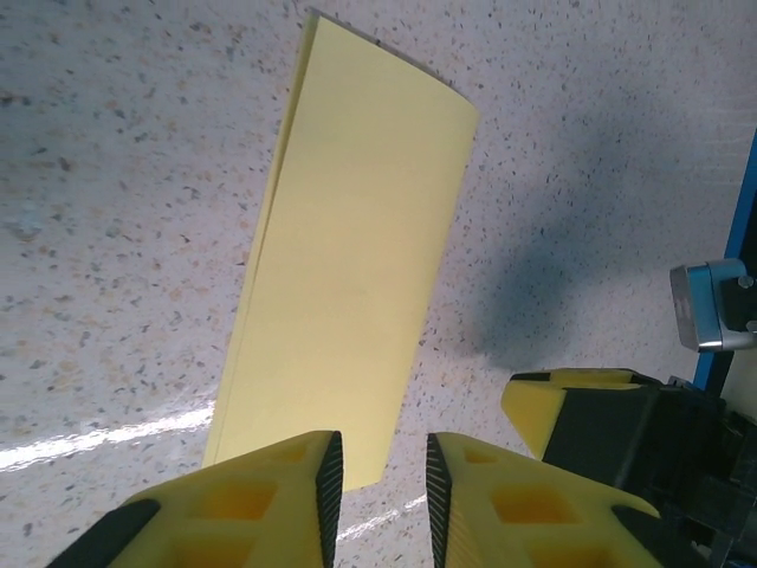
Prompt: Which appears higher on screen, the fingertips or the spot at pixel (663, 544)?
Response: In the picture, the fingertips appear higher than the spot at pixel (663, 544).

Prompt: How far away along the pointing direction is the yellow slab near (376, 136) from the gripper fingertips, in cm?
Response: It's 13.2 cm.

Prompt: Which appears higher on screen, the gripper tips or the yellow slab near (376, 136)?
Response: The yellow slab near (376, 136) is higher in the picture.

